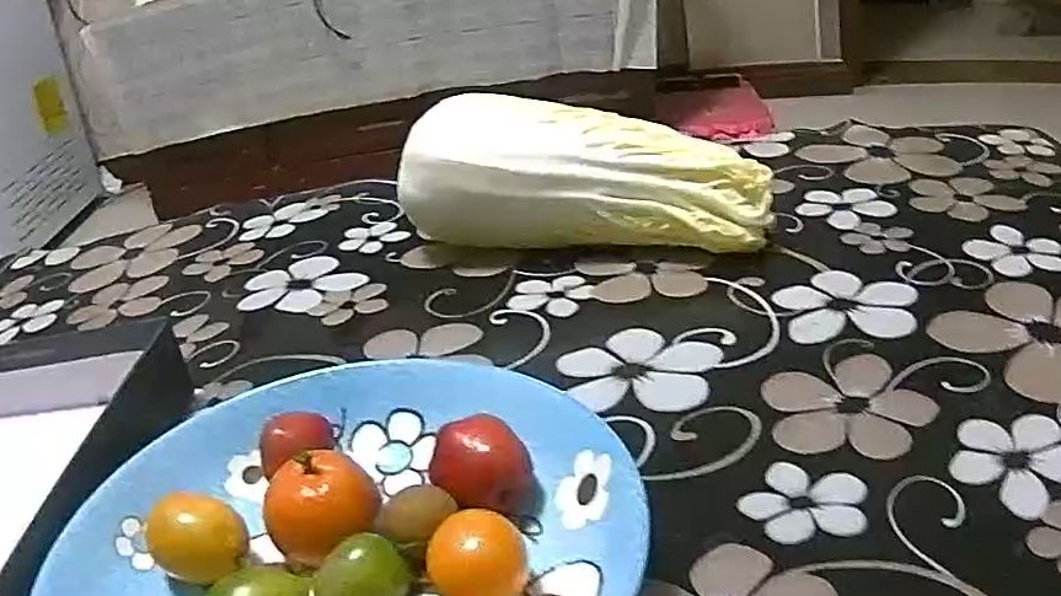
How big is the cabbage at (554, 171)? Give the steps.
True size ≈ 19.8 cm
Endpoints: (400, 166), (771, 180)
Apparent size = √((771 - 400)² + (180 - 166)²) = 371 px
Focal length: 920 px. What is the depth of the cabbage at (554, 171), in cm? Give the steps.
Distance = focal length × true size / apparent size = 920 × 19.8 / 371 = 49.1 cm
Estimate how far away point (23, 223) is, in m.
1.939
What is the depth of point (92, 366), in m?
0.428
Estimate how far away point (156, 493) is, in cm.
33.5
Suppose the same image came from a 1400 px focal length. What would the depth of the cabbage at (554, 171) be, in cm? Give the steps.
Distance = focal length × true size / apparent size = 1400 × 19.8 / 371 = 74.7 cm
